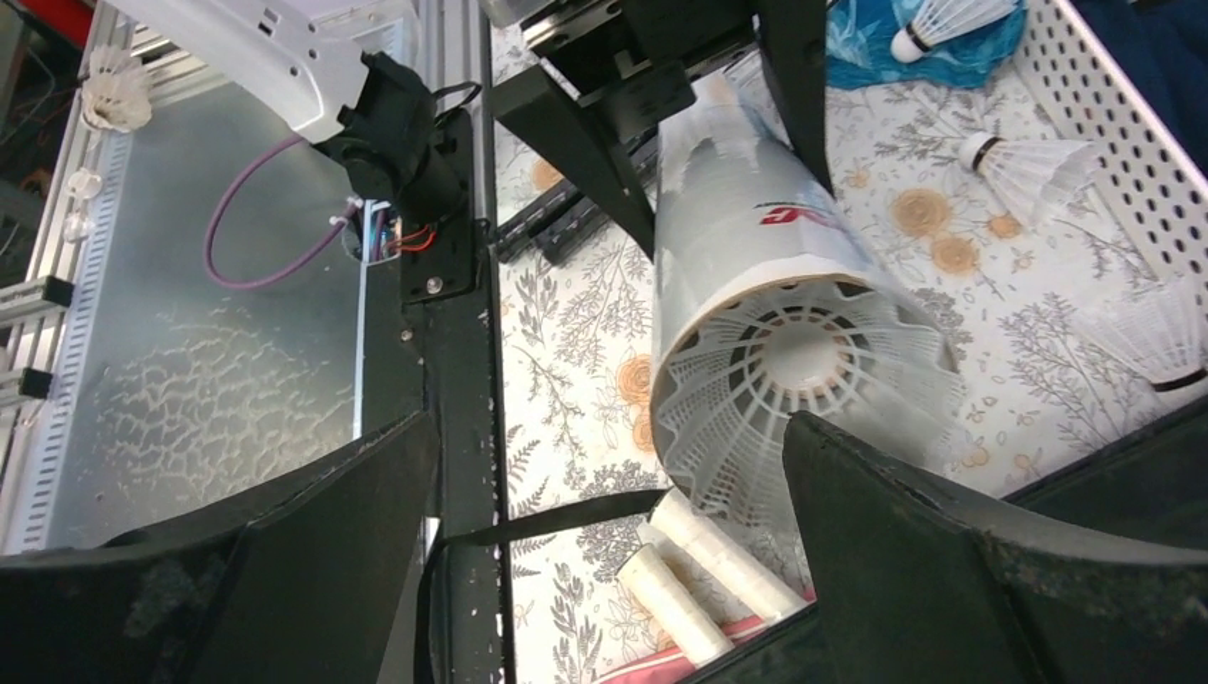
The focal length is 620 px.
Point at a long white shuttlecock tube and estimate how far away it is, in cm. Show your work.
Position in the image: (748, 580)
Edges: (660, 503), (787, 615)
Size in the image = sqrt((787 - 660)^2 + (615 - 503)^2) = 169 px
Physical size: about 9.8 cm
Distance = focal length * physical size / size in the image = 620 * 9.8 / 169 = 36.0 cm
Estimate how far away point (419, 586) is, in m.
0.45
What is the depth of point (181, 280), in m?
0.64
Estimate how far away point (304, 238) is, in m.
0.61
